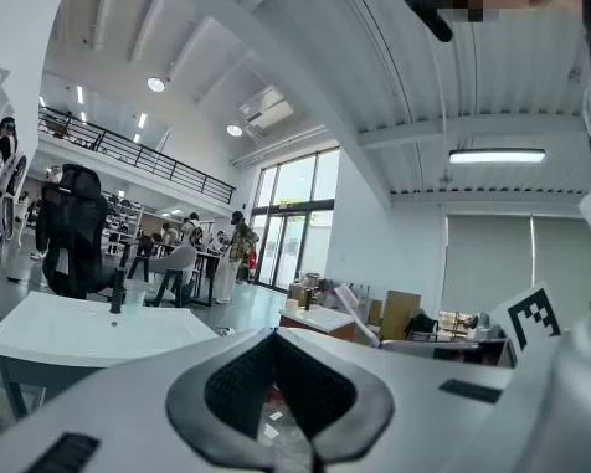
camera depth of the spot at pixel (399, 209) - 3.63 m.
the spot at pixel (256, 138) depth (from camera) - 5.94 m.
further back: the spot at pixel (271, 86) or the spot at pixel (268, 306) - The spot at pixel (271, 86).
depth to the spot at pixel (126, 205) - 3.95 m.
